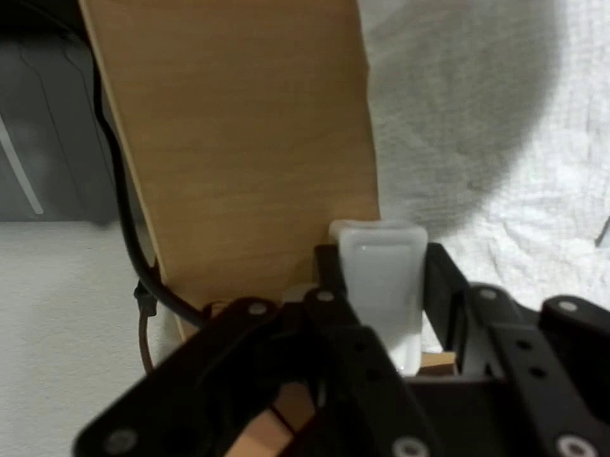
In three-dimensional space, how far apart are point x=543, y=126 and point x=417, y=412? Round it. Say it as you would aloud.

Eleven centimetres

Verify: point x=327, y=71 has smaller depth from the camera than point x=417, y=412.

No

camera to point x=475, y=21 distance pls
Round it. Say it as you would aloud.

Thirteen centimetres

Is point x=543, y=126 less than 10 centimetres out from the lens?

No

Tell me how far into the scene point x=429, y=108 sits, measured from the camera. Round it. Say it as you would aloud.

Fourteen centimetres

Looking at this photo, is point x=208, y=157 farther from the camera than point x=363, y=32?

Yes

